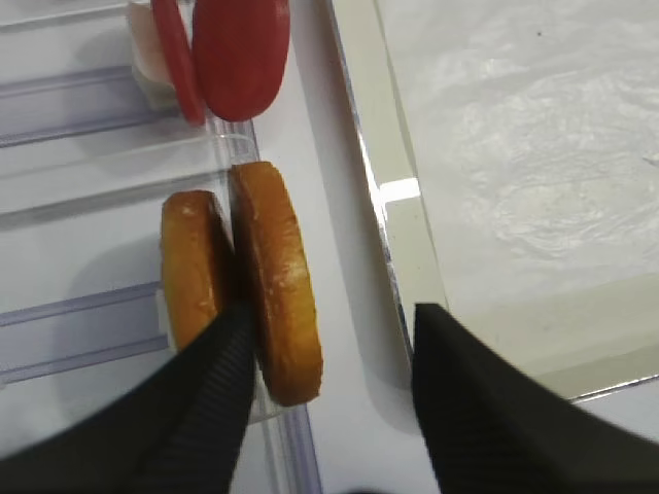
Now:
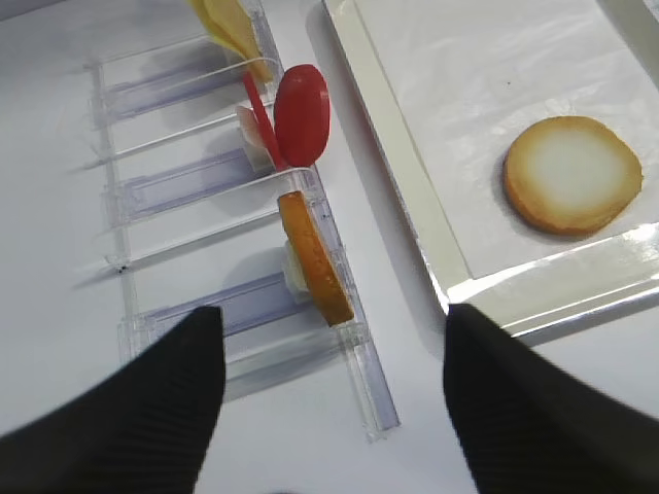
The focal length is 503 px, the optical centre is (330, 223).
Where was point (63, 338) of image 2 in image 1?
out of view
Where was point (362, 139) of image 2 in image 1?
[326, 82]
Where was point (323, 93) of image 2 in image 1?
[281, 8]
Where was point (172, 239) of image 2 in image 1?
[7, 199]
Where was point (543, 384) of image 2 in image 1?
on the gripper
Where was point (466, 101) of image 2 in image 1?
[480, 50]
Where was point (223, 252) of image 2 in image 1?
[93, 232]
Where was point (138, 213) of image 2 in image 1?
out of view
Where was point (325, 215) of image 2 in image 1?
hidden
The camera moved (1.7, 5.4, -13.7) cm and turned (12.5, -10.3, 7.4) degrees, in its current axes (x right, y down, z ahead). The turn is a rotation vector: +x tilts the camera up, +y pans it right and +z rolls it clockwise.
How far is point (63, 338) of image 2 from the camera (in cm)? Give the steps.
Match in image 1: out of view, so can't triangulate
Estimated depth ≈ 40.4 cm
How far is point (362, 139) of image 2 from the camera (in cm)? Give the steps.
Match in image 1: (326, 82)
Lens distortion: small
With the camera's turn undone = (326, 82) rotated by (-12.5, 10.3, -7.4) degrees = (405, 190)
Disparity in y = 190 - 139 = 51 px
Pixels from centre = 190 - 223 = -33 px
Depth = (focal length * move down - pixels from centre * move ahead) / disparity = (503 * 5.4 - (-33) * (-13.7)) / 51 = (2716.2 - 452.1) / 51 = 2264.1 / 51 = 44.4 cm
